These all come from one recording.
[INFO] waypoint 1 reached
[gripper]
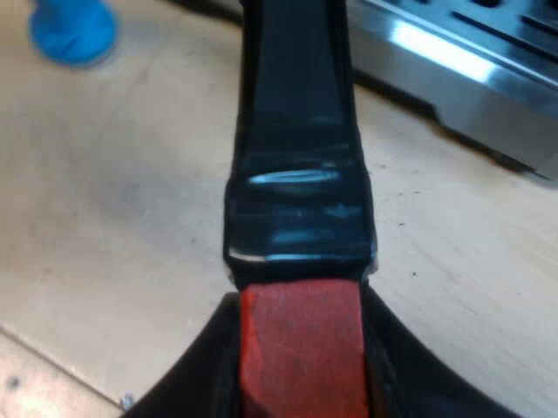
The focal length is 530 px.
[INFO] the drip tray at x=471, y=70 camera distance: 10 in
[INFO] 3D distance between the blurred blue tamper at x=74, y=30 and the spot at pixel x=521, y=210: 11 in
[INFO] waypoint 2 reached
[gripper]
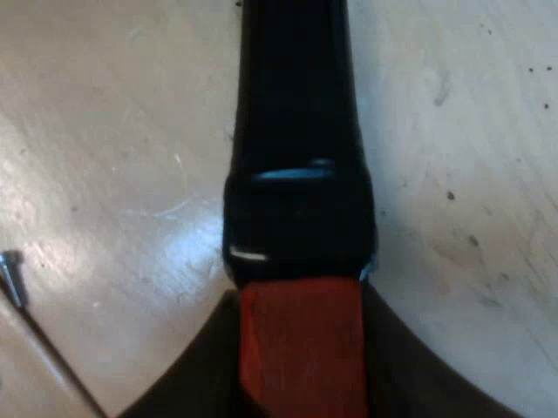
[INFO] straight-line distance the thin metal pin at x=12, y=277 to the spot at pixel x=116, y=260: 1 in
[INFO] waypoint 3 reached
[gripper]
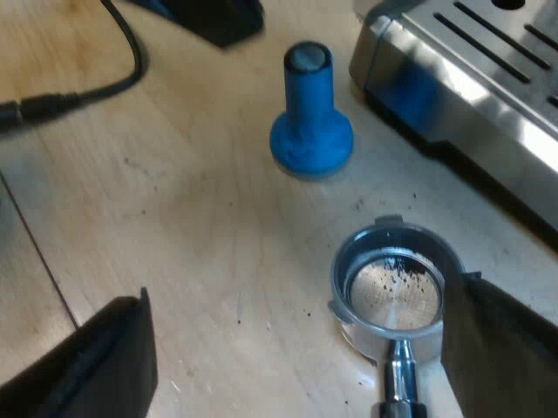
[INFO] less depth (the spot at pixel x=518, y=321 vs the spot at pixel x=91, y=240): The spot at pixel x=518, y=321
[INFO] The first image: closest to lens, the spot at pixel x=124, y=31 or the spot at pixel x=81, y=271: The spot at pixel x=81, y=271
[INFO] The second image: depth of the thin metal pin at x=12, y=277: 5 in
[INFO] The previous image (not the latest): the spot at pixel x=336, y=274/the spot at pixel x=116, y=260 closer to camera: The spot at pixel x=336, y=274
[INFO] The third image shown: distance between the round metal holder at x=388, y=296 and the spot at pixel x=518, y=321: 7 in
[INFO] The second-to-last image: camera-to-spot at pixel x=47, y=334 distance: 5 in
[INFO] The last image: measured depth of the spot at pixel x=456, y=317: 4 in
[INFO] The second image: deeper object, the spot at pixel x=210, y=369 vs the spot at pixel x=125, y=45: The spot at pixel x=125, y=45
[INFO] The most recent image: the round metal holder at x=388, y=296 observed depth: 10 in
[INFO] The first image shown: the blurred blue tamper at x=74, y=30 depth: 12 in
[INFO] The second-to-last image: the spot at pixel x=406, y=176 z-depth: 6 in
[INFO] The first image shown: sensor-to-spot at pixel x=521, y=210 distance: 12 in
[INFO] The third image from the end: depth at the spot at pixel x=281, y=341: 4 in
